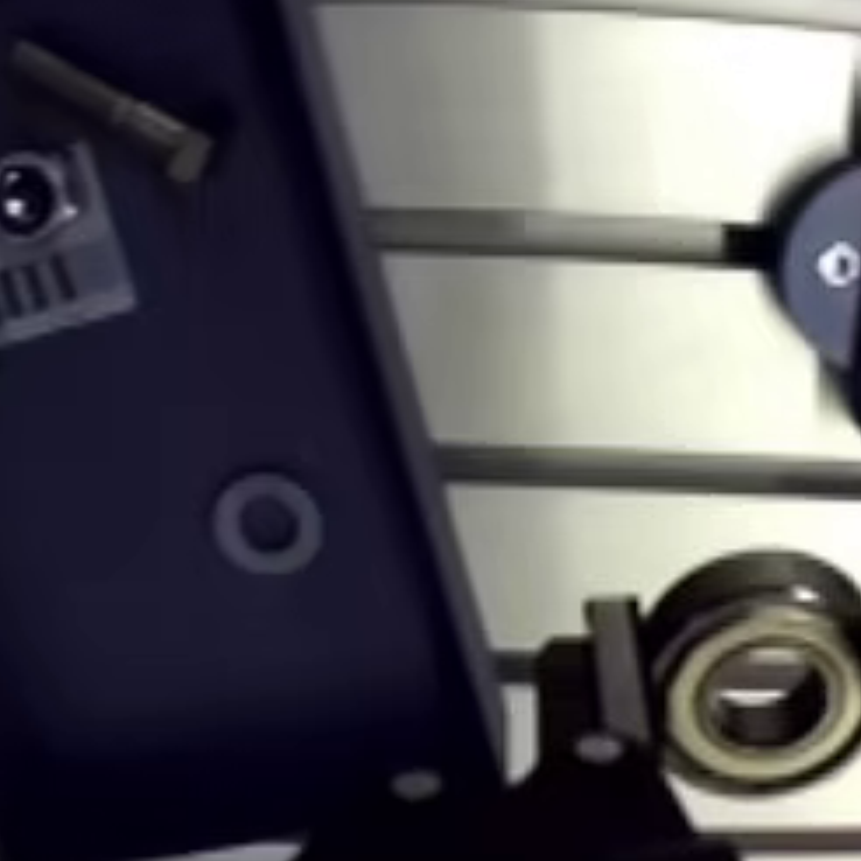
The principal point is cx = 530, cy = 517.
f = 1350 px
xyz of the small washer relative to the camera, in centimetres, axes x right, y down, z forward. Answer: (-5.6, 0.1, 28.2)
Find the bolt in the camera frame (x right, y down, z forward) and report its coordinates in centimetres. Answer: (-7.9, -7.7, 23.4)
